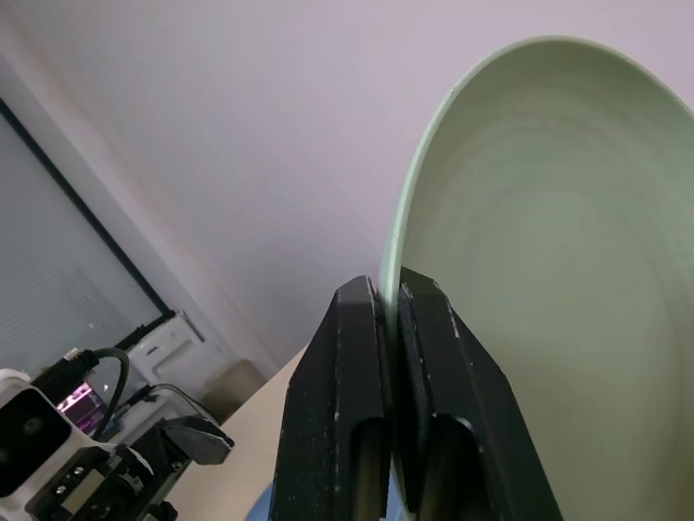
Q: Measure the straight-line distance from the surface at (206, 427) to the surface at (537, 117). (Unit: cm) Format: JSON
A: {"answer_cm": 24.2}
Q: Find the distance between the surface at (508, 343) and the surface at (331, 377). (Unit: cm) Format: JSON
A: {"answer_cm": 8.1}
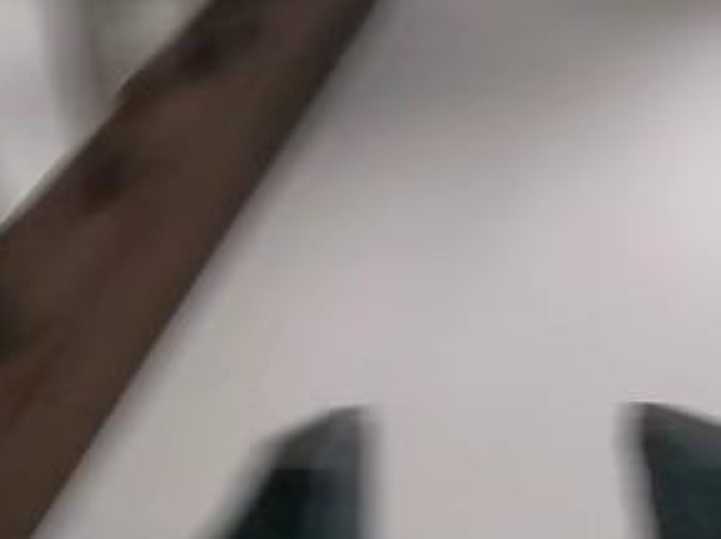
Q: Measure the straight-line distance from the surface at (657, 497) to the surface at (36, 422). (Unit: cm) Format: JSON
A: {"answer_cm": 8.9}
Q: Find the distance between the surface at (56, 440) and the surface at (270, 258). (Unit: cm) Format: JSON
A: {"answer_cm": 6.0}
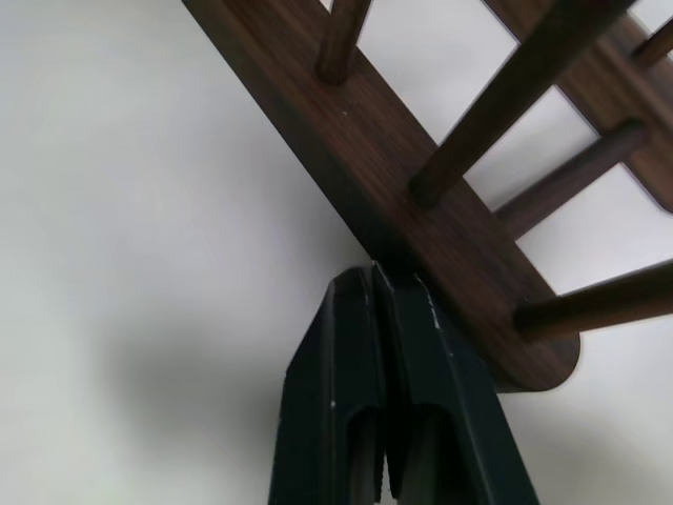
Q: Measure the straight-line distance from the surface at (178, 255) to the surface at (227, 409). (Unit: cm) Format: JSON
A: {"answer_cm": 4.0}
Q: Find the distance between the surface at (273, 288) and the surface at (474, 296). (Unit: cm) Format: JSON
A: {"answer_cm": 4.9}
